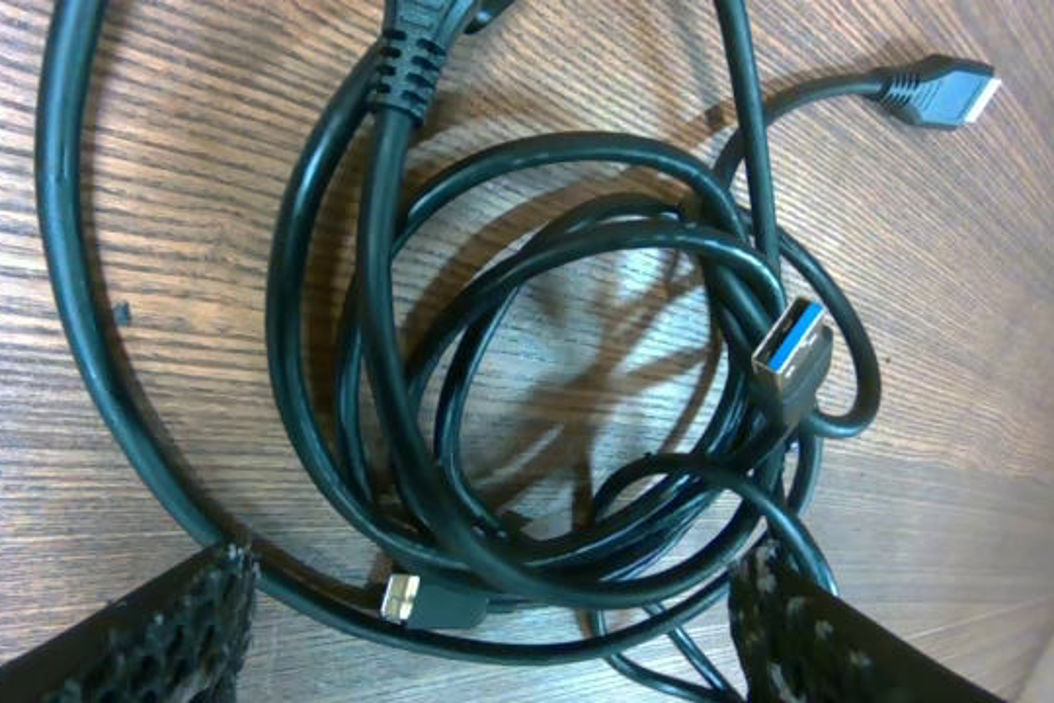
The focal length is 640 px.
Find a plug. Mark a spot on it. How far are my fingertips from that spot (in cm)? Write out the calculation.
Where the fingertips would meet: pixel (496, 577), depth ≈ 9.5 cm
Plug: pixel (937, 94), depth ≈ 19.0 cm
Ahead = object depth - fingertip depth = 19.0 - 9.5 = 9.5 cm
Right of the fingertips ≈ 13.3 cm
Down from the fingertips ≈ -11.2 cm
Total distance = sqrt(ahead^2 + right^2 + down^2) = sqrt(9.5^2 + 13.3^2 + (-11.2)^2) = 19.8 cm
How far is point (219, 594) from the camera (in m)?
0.083
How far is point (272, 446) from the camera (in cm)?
12.5
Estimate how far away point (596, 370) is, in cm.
16.8
